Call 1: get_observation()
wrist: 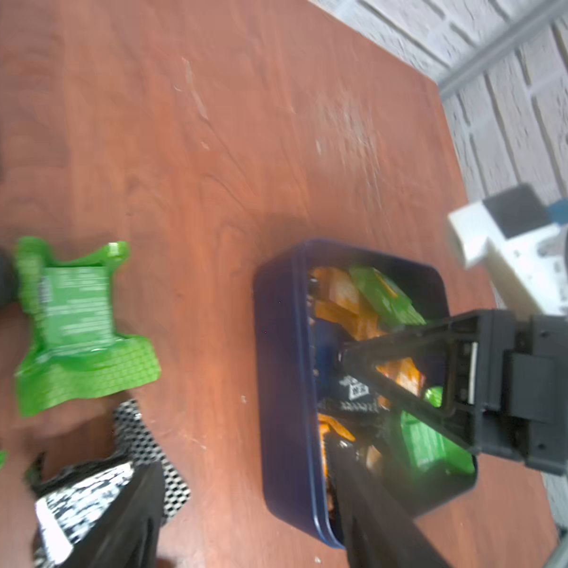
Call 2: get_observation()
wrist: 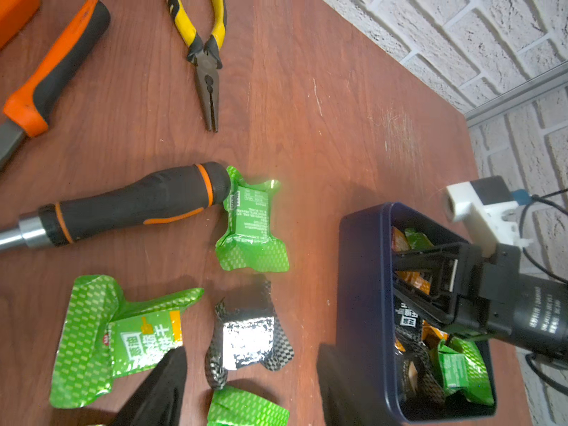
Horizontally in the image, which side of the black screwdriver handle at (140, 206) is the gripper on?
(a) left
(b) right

b

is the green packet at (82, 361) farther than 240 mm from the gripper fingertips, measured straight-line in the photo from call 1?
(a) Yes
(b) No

b

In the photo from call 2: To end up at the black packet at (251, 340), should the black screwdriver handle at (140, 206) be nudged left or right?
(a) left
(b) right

b

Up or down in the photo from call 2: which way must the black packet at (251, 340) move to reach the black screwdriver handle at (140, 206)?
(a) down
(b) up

b

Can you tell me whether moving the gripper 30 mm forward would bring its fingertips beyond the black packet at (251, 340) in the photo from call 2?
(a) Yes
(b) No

b

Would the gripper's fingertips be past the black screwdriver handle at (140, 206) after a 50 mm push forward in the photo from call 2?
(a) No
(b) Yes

a

